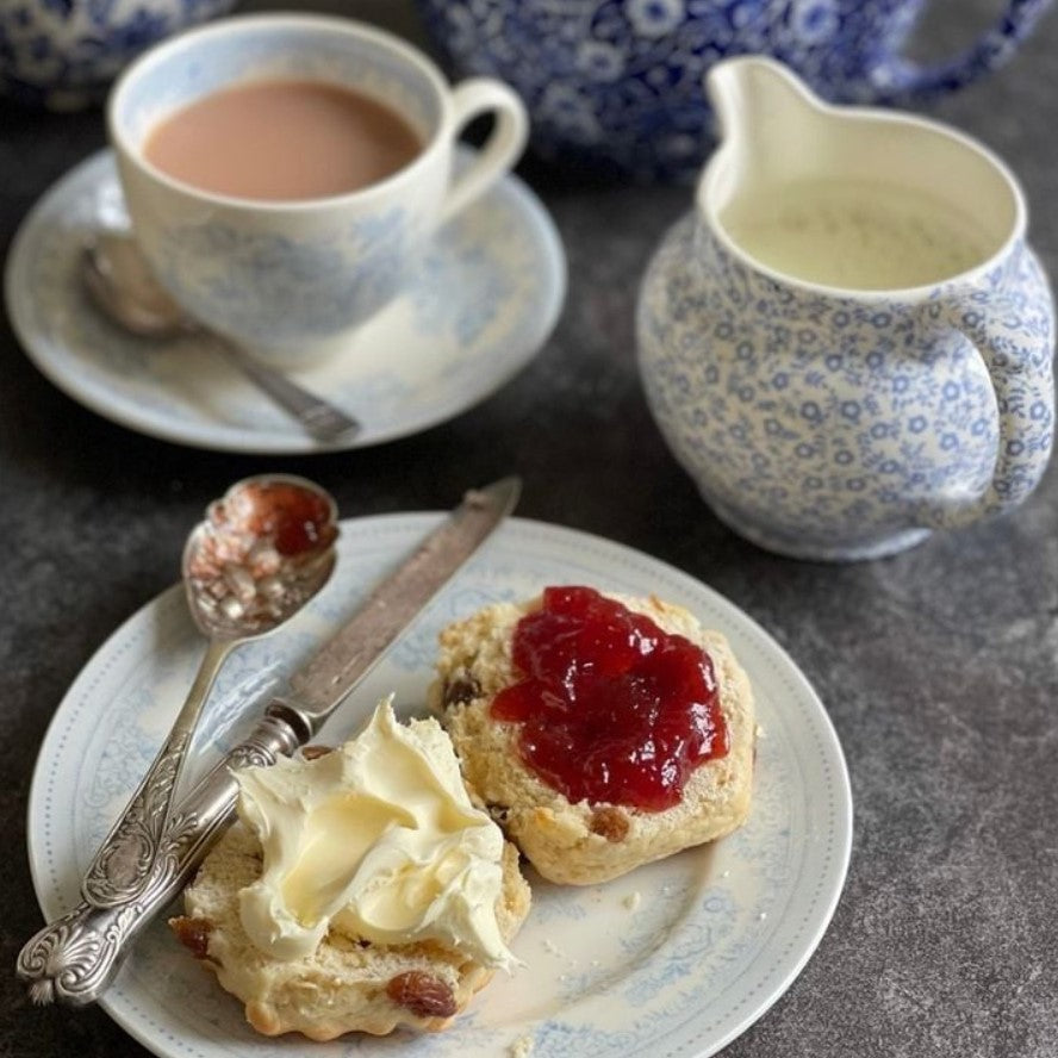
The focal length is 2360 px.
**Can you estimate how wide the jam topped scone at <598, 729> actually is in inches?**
2.6in.

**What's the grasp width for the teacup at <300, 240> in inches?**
3.6in.

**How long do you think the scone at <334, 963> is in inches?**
2.6in.

